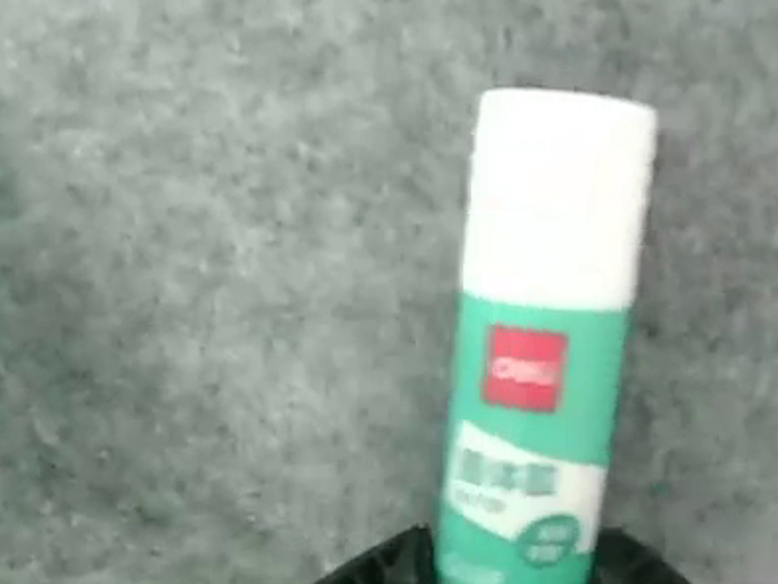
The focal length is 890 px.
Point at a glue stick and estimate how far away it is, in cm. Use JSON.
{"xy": [563, 161], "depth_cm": 9.6}
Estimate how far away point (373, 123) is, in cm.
11.9
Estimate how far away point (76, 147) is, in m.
0.123
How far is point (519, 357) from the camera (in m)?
0.105
